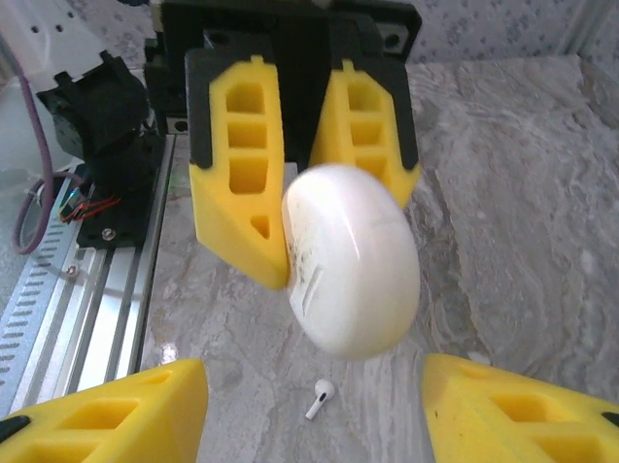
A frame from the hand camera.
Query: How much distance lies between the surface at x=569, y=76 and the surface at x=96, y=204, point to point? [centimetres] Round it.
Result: 75 cm
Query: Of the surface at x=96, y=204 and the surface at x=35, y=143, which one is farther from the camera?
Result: the surface at x=35, y=143
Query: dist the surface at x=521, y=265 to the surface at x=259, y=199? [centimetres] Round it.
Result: 38 cm
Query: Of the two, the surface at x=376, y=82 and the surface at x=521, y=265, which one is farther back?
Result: the surface at x=521, y=265
